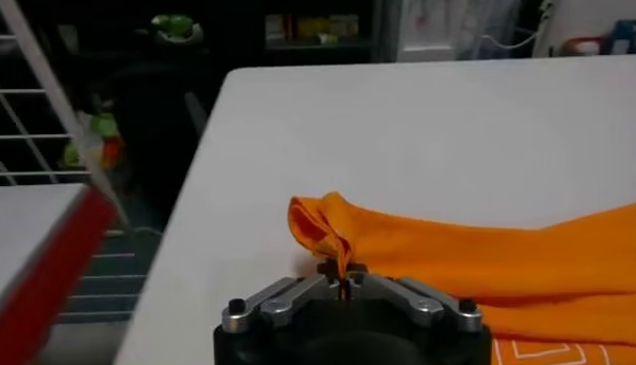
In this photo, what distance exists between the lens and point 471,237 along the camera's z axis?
279 mm

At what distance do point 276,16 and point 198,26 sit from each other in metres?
0.390

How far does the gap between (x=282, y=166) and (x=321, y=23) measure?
5.181ft

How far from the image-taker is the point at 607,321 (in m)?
0.252

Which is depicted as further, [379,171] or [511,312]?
[379,171]

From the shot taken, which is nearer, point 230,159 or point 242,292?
point 242,292

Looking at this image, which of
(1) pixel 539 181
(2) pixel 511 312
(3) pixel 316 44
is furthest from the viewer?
(3) pixel 316 44

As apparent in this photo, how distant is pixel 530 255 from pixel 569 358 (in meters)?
0.082

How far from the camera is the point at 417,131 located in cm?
44.6

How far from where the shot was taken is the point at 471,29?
6.378 ft

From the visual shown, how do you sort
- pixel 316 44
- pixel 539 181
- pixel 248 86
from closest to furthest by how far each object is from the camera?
pixel 539 181, pixel 248 86, pixel 316 44

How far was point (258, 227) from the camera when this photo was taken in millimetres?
325

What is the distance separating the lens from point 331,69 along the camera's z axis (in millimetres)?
608

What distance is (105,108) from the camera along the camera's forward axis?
1.811 meters

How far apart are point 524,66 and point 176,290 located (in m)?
0.645

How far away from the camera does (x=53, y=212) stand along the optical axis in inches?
14.44

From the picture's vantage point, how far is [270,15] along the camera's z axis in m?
1.728

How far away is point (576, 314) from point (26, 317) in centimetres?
45.6

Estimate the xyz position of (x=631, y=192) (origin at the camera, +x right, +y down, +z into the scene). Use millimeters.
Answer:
(321, 10, 346)

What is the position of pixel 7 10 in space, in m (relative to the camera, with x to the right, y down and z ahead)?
(-0.260, -0.144, 0.295)

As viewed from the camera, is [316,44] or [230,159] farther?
[316,44]

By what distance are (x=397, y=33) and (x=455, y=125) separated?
1298 mm

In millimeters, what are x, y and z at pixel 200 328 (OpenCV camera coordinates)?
(-85, 105, 250)
